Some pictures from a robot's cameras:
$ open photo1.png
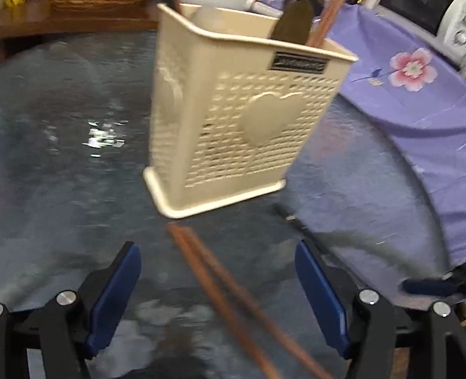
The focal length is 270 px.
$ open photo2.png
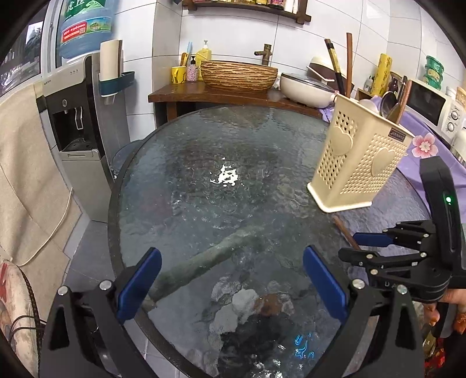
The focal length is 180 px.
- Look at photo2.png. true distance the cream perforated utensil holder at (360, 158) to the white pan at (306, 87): 658 mm
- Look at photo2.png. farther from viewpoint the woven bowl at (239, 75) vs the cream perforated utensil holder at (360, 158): the woven bowl
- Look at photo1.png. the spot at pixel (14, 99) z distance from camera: 265 mm
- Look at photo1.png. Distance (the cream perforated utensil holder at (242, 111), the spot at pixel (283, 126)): 48 mm
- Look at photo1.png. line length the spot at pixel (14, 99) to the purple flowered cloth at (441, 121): 911 mm
